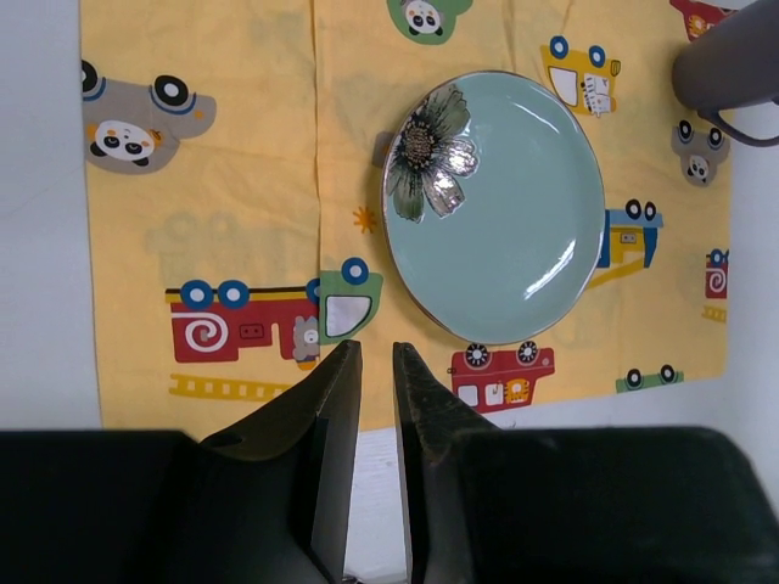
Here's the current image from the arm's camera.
Find the depth of the mug at pixel [726, 69]. I need it in m.
Answer:
around 0.395 metres
Does the mug at pixel [726, 69] appear on the left or right relative to the tool tip?
Answer:
right
the plate at pixel [493, 207] less than 0.54 metres from the end effector fingertips
Answer yes or no.
Answer:
yes
